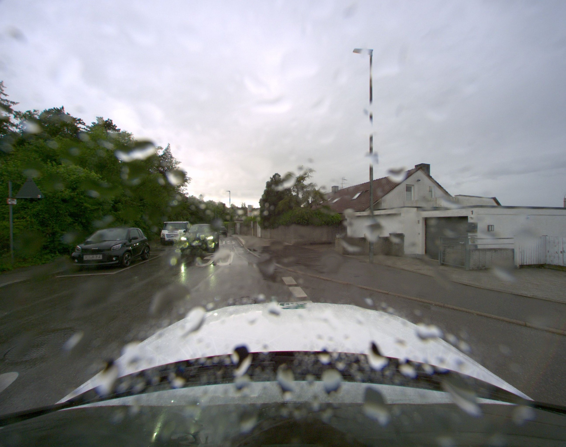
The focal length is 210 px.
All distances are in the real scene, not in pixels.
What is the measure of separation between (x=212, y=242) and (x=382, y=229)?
10404 millimetres

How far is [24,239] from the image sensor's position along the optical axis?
8.26 m

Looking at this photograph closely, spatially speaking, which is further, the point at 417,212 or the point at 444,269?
the point at 417,212

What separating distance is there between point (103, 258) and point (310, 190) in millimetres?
12315

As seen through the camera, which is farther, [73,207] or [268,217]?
[268,217]

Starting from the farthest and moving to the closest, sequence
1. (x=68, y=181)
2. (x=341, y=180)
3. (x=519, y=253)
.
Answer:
(x=341, y=180) > (x=68, y=181) > (x=519, y=253)

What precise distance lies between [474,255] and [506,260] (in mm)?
1436

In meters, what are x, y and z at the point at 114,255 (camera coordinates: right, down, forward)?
(-6.29, 1.19, 7.74)

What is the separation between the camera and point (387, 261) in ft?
27.4

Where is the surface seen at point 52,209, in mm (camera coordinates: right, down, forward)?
(-10221, -537, 9246)

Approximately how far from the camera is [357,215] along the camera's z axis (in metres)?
15.3

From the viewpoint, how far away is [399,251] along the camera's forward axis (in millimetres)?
11247

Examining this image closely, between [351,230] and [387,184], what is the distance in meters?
6.75

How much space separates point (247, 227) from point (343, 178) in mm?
16055

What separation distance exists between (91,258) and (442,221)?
1491 cm

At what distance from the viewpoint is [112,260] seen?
7742mm

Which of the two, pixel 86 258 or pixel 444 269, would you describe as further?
pixel 86 258

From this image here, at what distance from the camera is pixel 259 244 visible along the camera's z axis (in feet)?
50.1

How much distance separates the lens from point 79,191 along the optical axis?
10.2 meters

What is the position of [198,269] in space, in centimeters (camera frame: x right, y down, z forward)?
(-498, 263, 1193)

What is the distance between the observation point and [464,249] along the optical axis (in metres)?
7.21

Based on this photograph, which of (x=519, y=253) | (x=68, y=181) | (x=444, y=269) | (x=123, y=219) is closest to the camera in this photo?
(x=444, y=269)

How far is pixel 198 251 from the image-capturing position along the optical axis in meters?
12.0
